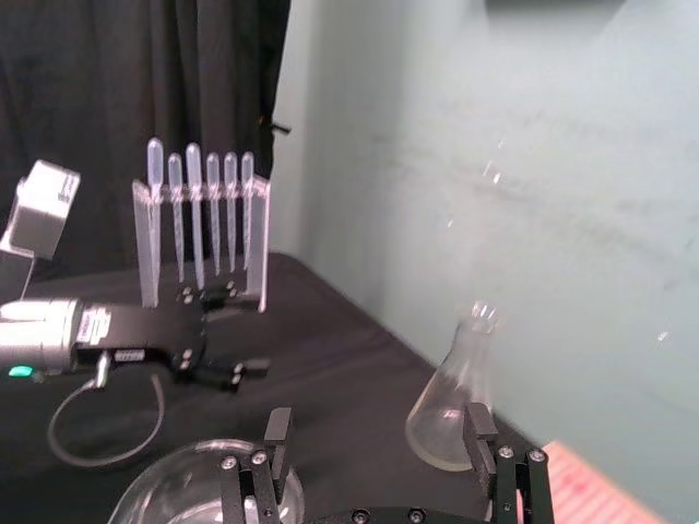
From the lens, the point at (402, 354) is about 53.6 cm away.
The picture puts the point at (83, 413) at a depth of 41.7 cm.
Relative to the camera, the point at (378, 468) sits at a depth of 38.2 cm.
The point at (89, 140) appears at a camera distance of 97.2 cm.
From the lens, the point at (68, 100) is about 92.8 cm away.
